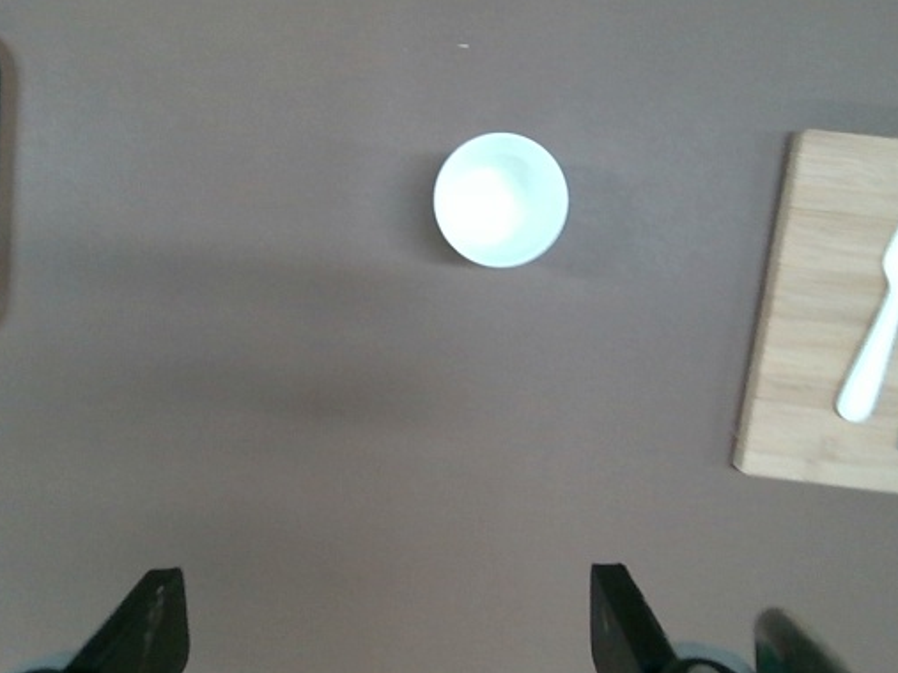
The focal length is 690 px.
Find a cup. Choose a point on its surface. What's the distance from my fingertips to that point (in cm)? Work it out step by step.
Where the fingertips would meet: at (387, 576), depth ≈ 16.4 cm
Cup: at (500, 199), depth ≈ 45.4 cm
Forward = object depth - fingertip depth = 45.4 - 16.4 = 29.0 cm
Right of the fingertips ≈ 5.5 cm
Down from the fingertips ≈ -14.4 cm
Distance = √(forward² + right² + down²) = √(29.0² + 5.5² + (-14.4)²) = 32.8 cm
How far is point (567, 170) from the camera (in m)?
0.470
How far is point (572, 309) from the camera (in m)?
0.483
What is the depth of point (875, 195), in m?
0.450
